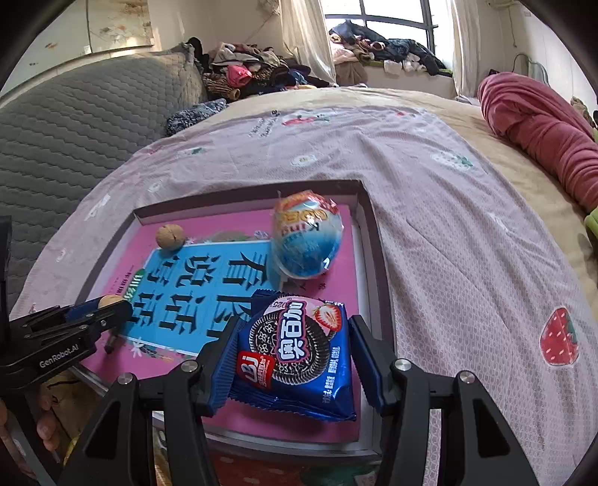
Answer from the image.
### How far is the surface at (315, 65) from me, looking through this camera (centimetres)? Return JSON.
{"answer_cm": 151}

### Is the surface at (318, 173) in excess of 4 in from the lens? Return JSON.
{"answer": true}

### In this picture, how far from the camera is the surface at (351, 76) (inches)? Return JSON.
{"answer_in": 67}

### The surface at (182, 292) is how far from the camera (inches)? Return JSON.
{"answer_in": 7}

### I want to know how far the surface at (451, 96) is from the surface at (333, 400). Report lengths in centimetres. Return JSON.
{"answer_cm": 299}

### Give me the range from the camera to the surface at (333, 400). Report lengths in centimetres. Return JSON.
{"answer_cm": 8}

